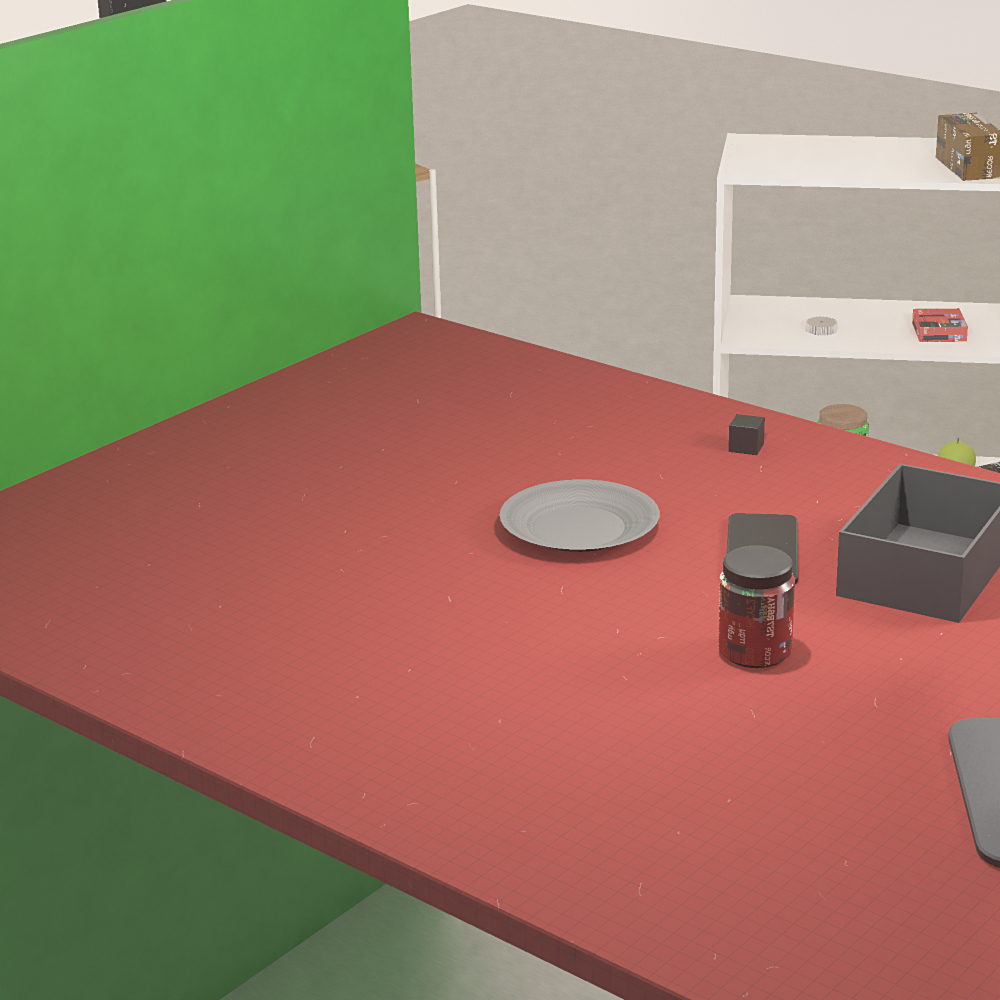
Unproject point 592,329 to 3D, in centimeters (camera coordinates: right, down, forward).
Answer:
(22.2, -41.0, 522.1)

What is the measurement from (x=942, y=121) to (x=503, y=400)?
1.160m

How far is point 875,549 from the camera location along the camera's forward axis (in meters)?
2.117

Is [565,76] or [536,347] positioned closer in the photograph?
[536,347]

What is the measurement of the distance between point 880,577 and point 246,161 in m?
0.951

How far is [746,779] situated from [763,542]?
438 millimetres

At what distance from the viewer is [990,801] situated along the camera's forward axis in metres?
1.808

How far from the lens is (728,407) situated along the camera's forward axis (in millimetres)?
2594

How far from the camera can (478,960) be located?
3.035 meters

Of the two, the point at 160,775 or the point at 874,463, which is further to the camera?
the point at 160,775

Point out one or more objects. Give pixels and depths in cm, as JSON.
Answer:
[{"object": "bin", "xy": [924, 523], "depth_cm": 228.0}, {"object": "cube", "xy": [746, 434], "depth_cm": 246.1}]

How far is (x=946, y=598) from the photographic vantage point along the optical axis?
2.100 meters

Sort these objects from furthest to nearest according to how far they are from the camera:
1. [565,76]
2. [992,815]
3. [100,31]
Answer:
[565,76] → [100,31] → [992,815]

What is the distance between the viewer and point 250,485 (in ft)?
7.963

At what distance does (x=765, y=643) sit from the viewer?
6.619ft

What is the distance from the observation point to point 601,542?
227.0 cm

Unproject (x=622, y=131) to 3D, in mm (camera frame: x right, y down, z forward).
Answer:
(380, -1144, 6747)

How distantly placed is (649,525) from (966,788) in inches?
21.57
